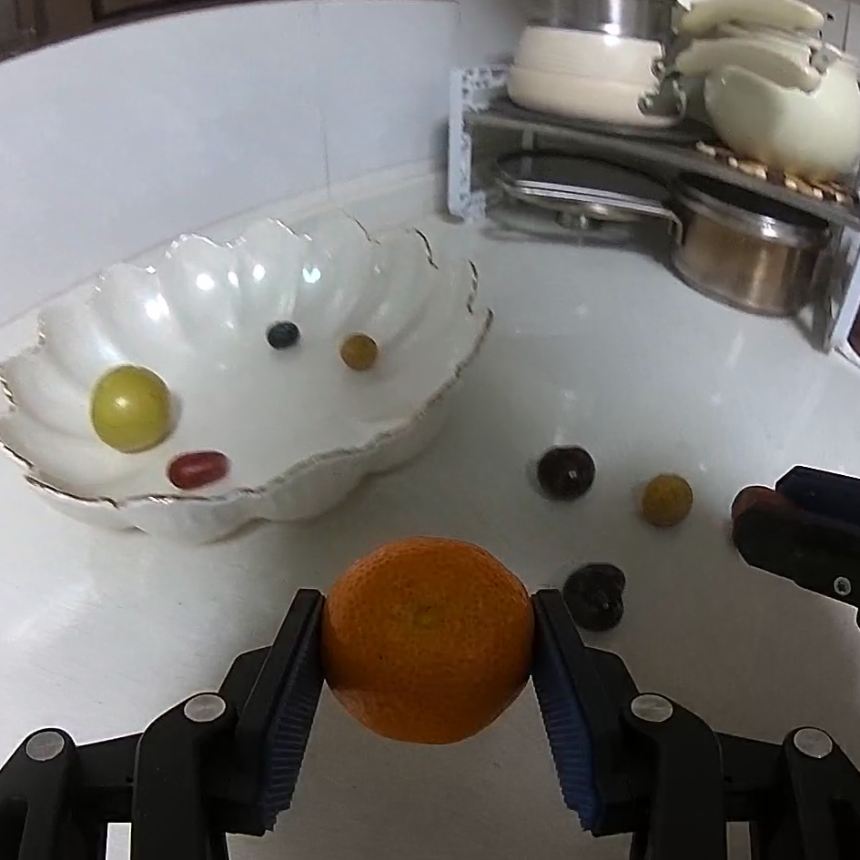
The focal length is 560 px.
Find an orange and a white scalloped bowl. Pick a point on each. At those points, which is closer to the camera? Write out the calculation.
Orange: at (425, 623), depth ~ 9.9 cm
White scalloped bowl: at (304, 427), depth ~ 31.1 cm
Comparison: 9.9 < 31.1
Answer: orange
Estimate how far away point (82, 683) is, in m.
0.200
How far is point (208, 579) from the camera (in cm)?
24.4
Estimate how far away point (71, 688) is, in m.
0.197
